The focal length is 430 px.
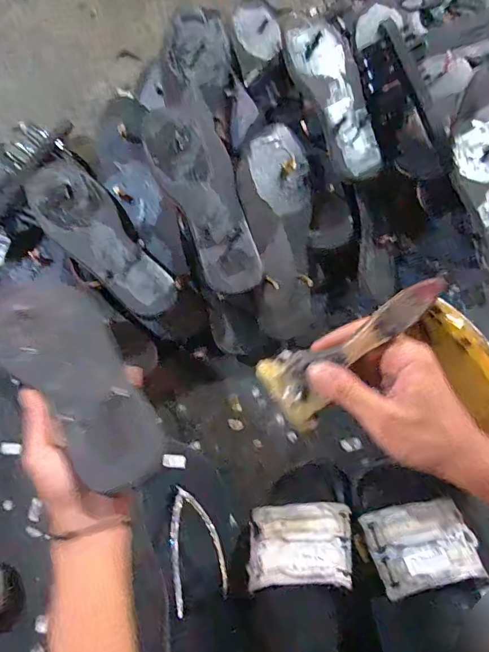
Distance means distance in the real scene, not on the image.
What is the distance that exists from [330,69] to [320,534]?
554 millimetres

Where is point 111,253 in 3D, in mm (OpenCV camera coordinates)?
(-156, -84, 501)

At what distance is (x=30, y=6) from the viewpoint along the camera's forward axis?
712 mm

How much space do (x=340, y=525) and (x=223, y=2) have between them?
77.1 cm

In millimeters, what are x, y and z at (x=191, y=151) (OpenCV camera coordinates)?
(-62, -206, 505)

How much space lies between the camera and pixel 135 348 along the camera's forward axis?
51.1 centimetres

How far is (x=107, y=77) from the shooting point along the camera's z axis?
65.8cm

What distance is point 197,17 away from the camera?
53.8 centimetres

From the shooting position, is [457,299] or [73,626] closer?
[73,626]

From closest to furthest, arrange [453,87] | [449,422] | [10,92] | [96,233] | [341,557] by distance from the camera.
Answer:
[449,422] → [341,557] → [96,233] → [453,87] → [10,92]

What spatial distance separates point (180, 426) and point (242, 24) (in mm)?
564

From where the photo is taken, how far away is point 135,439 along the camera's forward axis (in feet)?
1.619

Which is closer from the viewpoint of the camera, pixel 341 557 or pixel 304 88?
pixel 341 557

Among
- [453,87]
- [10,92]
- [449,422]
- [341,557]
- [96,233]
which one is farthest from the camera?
[10,92]

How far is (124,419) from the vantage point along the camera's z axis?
0.494 m

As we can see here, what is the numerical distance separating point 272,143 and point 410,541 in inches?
18.56

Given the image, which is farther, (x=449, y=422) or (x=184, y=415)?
(x=184, y=415)

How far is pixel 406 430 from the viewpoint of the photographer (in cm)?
29.3

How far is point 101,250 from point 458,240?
0.454 m

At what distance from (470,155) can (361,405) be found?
1.317 feet

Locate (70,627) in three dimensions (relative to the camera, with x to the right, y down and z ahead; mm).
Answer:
(-126, 219, 310)

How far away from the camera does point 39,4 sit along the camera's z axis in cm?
71.4

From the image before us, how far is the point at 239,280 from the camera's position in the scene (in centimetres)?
49.0
